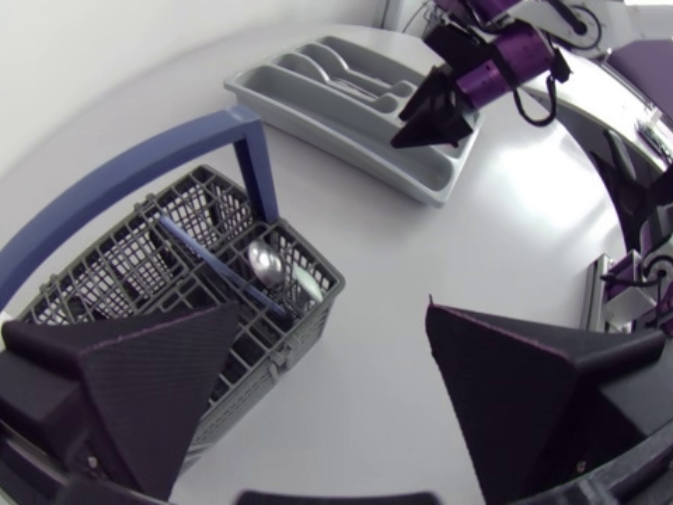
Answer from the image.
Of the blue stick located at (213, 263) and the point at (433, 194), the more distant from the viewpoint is the point at (433, 194).
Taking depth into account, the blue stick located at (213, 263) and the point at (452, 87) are 264 millimetres apart.
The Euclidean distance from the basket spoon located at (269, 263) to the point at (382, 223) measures 222 millimetres.
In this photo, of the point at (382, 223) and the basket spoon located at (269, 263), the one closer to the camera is the basket spoon located at (269, 263).
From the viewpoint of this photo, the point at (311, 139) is 410 millimetres away.
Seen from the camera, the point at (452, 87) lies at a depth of 265 millimetres.
